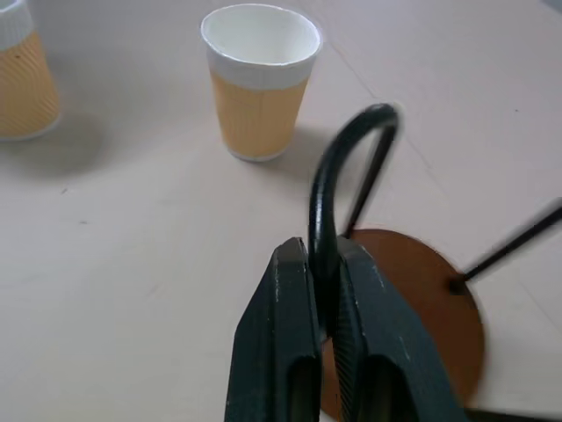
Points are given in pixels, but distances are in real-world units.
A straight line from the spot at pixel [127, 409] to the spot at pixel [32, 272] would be 97 millimetres long.
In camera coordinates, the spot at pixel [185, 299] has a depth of 199 millimetres.
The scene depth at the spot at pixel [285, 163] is 271 millimetres.
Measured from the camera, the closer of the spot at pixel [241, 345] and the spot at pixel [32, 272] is the spot at pixel [241, 345].
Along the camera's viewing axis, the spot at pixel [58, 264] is 202 millimetres out.
